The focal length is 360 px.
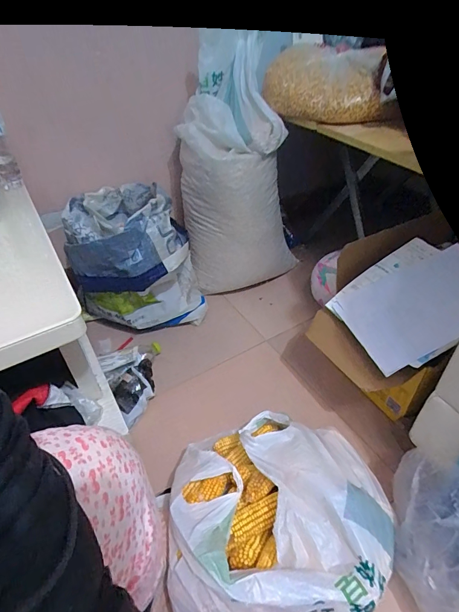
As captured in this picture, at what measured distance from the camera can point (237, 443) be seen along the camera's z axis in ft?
2.604

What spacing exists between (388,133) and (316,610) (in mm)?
1030

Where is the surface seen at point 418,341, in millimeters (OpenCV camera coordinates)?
(360, 67, 690)

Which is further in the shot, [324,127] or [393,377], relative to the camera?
[324,127]

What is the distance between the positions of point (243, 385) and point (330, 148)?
0.930m

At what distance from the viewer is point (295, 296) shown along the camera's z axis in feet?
4.043

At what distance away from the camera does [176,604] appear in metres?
0.544

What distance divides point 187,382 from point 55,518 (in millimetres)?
762

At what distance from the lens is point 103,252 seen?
2.893ft

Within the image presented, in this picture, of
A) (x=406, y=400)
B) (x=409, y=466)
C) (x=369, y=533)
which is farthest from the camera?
(x=406, y=400)

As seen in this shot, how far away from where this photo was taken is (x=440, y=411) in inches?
23.90

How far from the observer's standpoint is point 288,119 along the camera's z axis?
0.989m

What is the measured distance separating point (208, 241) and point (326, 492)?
74.5cm

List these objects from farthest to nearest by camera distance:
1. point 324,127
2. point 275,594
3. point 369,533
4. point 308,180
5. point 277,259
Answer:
point 308,180 > point 277,259 > point 324,127 > point 369,533 > point 275,594

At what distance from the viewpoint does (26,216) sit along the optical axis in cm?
87.1

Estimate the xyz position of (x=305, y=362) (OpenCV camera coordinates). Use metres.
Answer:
(0.212, 0.157, 1.007)

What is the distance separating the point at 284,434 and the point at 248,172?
644mm

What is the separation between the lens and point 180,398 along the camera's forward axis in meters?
0.961

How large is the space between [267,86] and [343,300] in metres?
0.630

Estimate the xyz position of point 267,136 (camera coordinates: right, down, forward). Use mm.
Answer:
(99, -444, 951)

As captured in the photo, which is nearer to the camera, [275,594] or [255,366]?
[275,594]

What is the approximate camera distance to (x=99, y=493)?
0.300 m

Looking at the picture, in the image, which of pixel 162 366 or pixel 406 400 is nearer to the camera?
pixel 406 400
